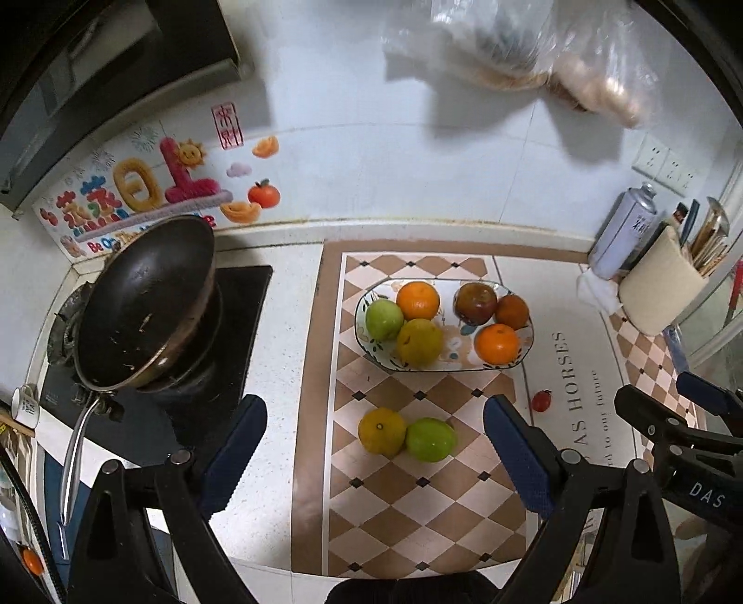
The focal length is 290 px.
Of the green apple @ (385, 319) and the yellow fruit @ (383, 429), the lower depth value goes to the yellow fruit.
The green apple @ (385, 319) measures 52 millimeters across.
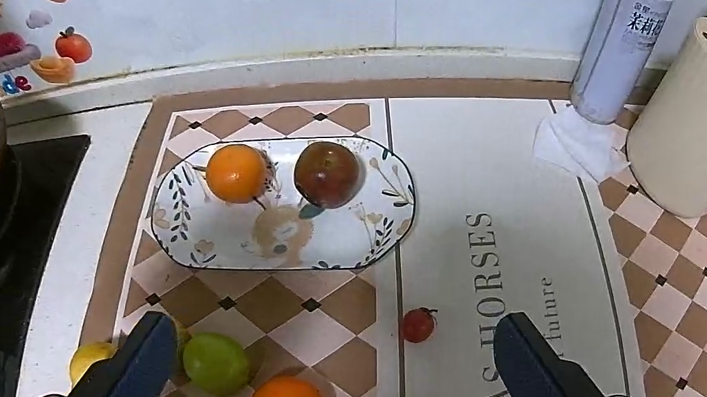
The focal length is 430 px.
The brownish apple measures 66 millimeters across.
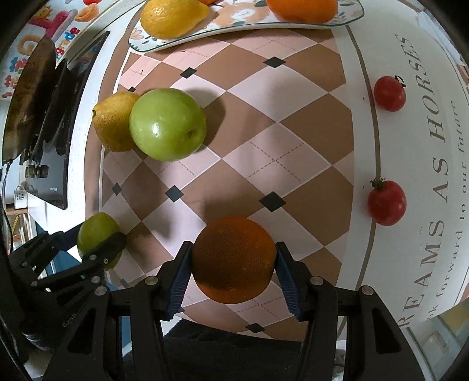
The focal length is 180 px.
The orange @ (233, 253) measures 47 millimeters across.
